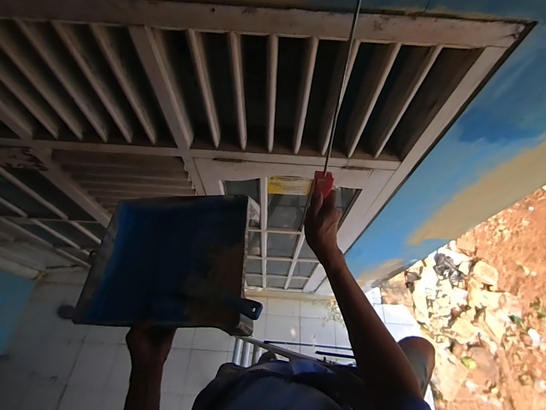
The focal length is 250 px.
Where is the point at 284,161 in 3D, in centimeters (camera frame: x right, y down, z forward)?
(3.5, -13.2, 76.7)

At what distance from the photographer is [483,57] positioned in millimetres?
476

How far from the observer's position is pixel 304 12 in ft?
1.415

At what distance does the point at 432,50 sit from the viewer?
48.1 cm

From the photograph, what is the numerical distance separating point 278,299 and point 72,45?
93.80 inches

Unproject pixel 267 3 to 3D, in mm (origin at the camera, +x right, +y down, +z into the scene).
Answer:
(-9, -336, 419)

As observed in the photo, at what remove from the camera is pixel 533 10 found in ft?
1.350

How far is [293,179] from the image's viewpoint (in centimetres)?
86.5

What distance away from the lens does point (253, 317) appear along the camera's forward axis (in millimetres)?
458

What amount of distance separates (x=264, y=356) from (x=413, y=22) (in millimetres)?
1458

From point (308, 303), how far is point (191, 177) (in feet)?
6.621

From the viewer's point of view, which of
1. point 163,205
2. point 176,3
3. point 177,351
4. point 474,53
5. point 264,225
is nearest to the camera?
point 176,3

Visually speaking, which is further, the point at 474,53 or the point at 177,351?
the point at 177,351

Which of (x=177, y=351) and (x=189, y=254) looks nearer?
(x=189, y=254)

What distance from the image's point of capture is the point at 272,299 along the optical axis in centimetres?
247.7

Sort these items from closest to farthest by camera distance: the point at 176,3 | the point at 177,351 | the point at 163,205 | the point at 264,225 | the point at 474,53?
the point at 176,3
the point at 474,53
the point at 163,205
the point at 264,225
the point at 177,351

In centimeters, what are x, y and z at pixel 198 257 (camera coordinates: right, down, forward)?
(-17.7, 12.5, 60.2)

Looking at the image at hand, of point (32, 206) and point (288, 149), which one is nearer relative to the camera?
point (288, 149)

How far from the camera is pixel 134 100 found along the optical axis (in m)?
0.611

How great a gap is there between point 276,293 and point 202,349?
2.751 feet

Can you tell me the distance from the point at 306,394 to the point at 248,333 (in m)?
0.155

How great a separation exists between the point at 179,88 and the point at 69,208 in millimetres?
973

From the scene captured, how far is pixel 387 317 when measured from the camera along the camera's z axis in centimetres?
245.4
